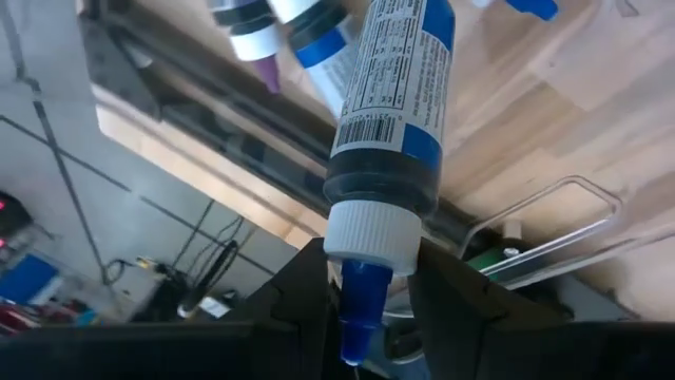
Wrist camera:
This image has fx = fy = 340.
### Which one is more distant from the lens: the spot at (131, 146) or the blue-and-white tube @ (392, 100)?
The spot at (131, 146), it's more distant.

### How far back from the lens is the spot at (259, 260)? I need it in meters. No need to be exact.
Depth: 2.29 m.

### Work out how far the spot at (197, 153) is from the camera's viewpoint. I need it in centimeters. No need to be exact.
Looks like 33 cm.

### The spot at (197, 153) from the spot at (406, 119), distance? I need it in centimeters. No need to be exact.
Approximately 28 cm.

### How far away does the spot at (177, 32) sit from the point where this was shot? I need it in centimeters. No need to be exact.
Estimated at 24 cm.

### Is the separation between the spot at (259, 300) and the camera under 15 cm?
Yes

